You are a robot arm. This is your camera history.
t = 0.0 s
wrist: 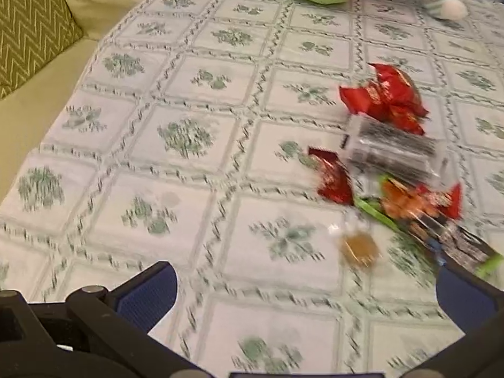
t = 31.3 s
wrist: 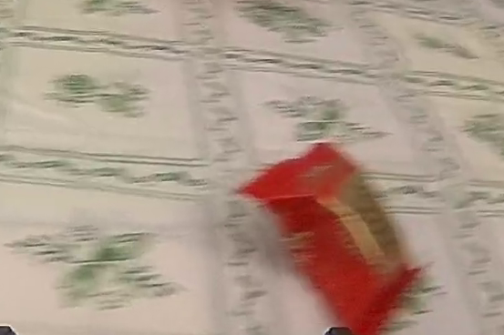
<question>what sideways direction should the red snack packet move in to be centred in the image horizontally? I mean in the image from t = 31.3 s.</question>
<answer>left</answer>
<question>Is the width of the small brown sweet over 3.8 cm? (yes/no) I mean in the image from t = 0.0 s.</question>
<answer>no</answer>
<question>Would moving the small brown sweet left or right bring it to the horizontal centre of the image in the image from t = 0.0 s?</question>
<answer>left</answer>
